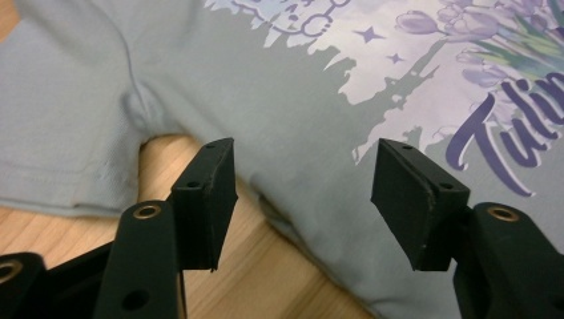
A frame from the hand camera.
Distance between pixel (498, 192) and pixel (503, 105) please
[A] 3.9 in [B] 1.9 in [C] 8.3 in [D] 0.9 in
[B] 1.9 in
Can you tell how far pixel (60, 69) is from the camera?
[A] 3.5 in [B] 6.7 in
[B] 6.7 in
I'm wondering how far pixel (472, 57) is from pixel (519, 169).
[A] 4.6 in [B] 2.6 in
[B] 2.6 in
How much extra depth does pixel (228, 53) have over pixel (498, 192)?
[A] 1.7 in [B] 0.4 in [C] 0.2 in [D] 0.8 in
[A] 1.7 in
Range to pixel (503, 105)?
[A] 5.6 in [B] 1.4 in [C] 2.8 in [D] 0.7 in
[A] 5.6 in
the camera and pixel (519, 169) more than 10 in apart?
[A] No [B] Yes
[A] No
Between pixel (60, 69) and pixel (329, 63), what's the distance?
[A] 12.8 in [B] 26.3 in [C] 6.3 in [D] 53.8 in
[C] 6.3 in
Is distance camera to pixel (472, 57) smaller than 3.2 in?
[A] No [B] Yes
[A] No
